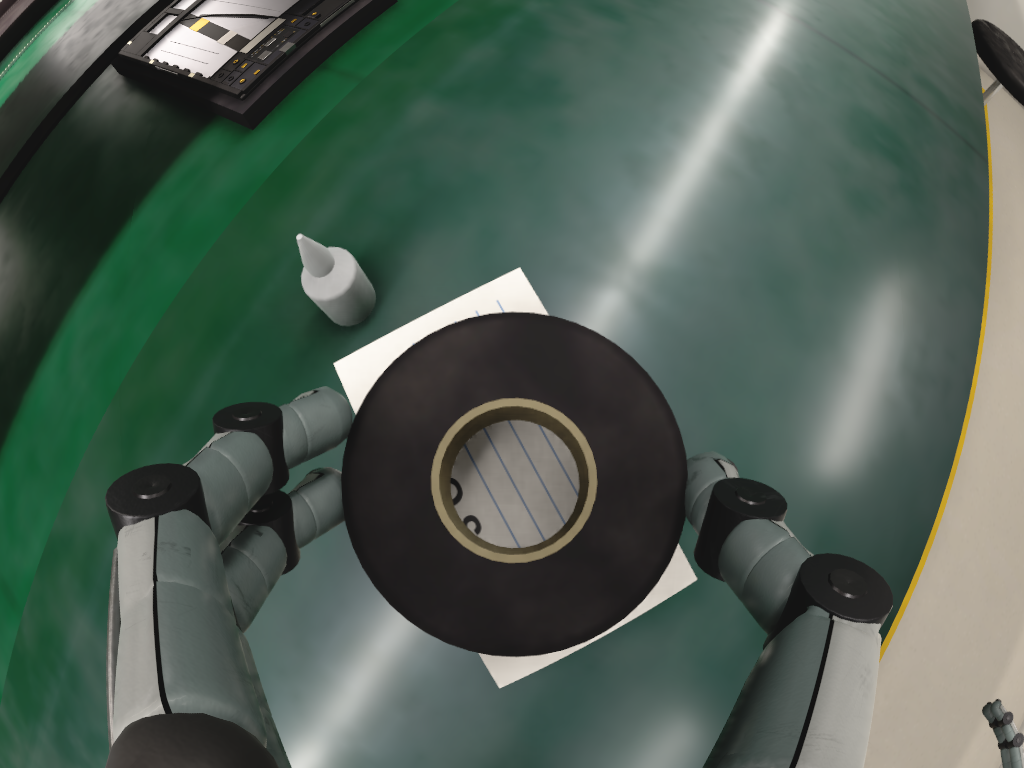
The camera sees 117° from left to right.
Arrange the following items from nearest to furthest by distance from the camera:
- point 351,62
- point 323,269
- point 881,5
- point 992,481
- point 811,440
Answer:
1. point 323,269
2. point 811,440
3. point 351,62
4. point 881,5
5. point 992,481

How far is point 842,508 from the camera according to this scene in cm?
20.6

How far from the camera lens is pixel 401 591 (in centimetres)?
11.1

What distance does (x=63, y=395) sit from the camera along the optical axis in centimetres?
22.6

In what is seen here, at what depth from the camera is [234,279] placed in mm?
238

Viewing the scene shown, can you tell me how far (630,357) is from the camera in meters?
0.127

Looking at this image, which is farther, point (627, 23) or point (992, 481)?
point (992, 481)

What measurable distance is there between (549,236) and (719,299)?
0.297 feet

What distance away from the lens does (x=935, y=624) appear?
33.20 inches

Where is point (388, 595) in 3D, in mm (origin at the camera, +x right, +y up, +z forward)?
(-30, -52, 113)

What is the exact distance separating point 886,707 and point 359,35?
155.8 centimetres

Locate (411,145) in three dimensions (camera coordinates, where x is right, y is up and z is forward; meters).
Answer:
(-0.057, 0.134, 0.256)

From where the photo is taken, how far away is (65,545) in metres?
0.204

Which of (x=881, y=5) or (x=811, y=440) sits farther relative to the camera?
(x=881, y=5)

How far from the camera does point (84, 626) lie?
7.62 inches

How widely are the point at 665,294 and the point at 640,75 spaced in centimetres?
15.6

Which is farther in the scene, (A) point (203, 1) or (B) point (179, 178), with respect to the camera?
(A) point (203, 1)

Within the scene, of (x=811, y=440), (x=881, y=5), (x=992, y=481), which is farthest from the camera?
(x=992, y=481)

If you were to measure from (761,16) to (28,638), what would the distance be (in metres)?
0.705

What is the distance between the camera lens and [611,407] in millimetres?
122

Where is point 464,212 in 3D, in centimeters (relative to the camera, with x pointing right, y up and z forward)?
(-2.4, 8.8, 24.4)

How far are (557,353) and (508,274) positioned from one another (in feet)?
0.209

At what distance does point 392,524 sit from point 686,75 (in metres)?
0.314
